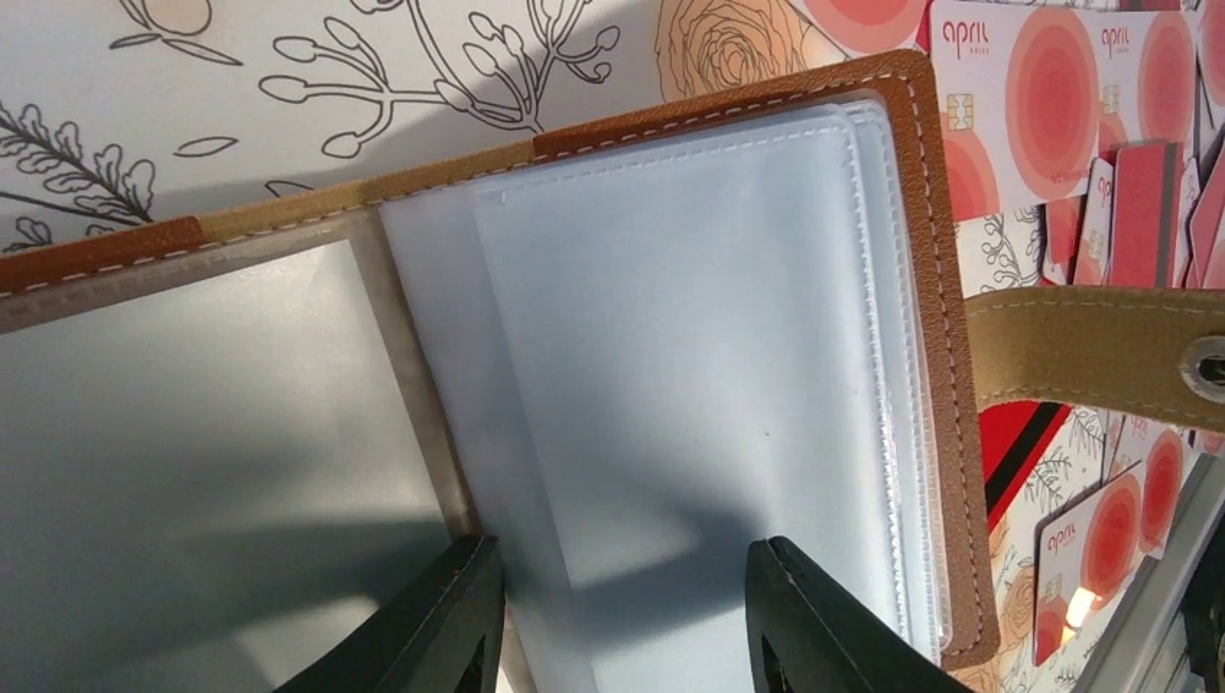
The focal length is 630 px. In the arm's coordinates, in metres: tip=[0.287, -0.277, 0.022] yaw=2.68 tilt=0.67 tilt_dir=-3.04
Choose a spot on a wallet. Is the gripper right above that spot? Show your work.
Wallet: at (632, 352)
Going straight down, the gripper lands at: (627, 570)
Gap right in the image ≈ -0.003 m
Gap up in the image ≈ 0.034 m
Image right, in the arm's axes = (cos(yaw), sin(yaw)) = (cos(2.68), sin(2.68)) = (-0.895, 0.445)
Image up, in the arm's axes = (-sin(yaw), cos(yaw)) = (-0.445, -0.895)
Move = gap right * image right + gap up * image up = -0.003 * (-0.895, 0.445) + 0.034 * (-0.445, -0.895) = (-0.012, -0.032) m
Target = tip + move = (0.287, -0.277) + (-0.012, -0.032) = (0.275, -0.309) m
Distance to move = sqrt((-0.012)^2 + (-0.032)^2) = 0.034 m
Lined up (within 0.02 m)? 0.034 >= 0.02, so no
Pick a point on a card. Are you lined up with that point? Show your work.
Card: at (1014, 58)
Going straight down, the gripper lands at: (627, 570)
Gap right in the image ≈ 0.139 m
Gap up in the image ≈ 0.103 m
Image right, in the arm's axes = (cos(yaw), sin(yaw)) = (cos(2.68), sin(2.68)) = (-0.895, 0.445)
Image up, in the arm's axes = (-sin(yaw), cos(yaw)) = (-0.445, -0.895)
Move = gap right * image right + gap up * image up = 0.139 * (-0.895, 0.445) + 0.103 * (-0.445, -0.895) = (-0.170, -0.030) m
Target = tip + move = (0.287, -0.277) + (-0.170, -0.030) = (0.117, -0.307) m
Distance to move = sqrt((-0.170)^2 + (-0.030)^2) = 0.173 m
Lined up (within 0.02 m)? 0.173 >= 0.02, so no
